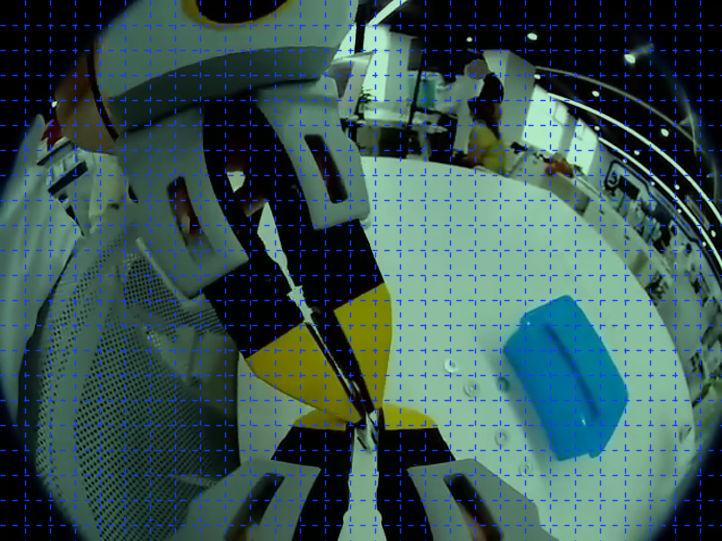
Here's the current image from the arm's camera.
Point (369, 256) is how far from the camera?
about 7 cm

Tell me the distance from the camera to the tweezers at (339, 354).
about 8 cm

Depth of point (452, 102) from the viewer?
about 170 cm

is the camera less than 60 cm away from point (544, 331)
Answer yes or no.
yes

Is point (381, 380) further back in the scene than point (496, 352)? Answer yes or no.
no

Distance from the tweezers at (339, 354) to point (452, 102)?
about 263 cm

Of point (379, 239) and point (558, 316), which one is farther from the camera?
point (379, 239)

